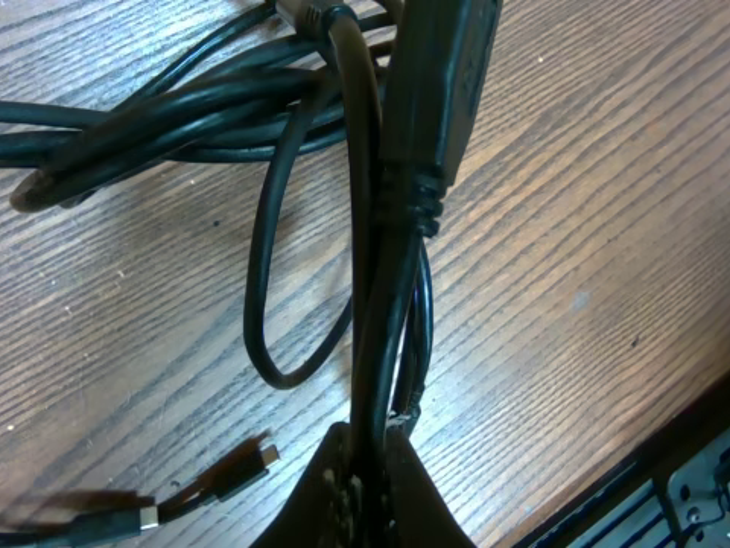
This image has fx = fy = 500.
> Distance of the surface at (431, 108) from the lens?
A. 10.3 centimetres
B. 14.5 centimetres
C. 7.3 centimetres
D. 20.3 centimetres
C
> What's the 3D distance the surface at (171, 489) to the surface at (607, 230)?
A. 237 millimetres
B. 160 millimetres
A
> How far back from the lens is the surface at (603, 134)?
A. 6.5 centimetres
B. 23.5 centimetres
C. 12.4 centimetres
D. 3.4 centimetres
B
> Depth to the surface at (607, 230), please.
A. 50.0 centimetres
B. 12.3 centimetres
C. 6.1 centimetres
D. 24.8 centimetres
D
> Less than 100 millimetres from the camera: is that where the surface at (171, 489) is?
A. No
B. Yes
A
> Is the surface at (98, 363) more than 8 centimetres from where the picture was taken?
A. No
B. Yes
B
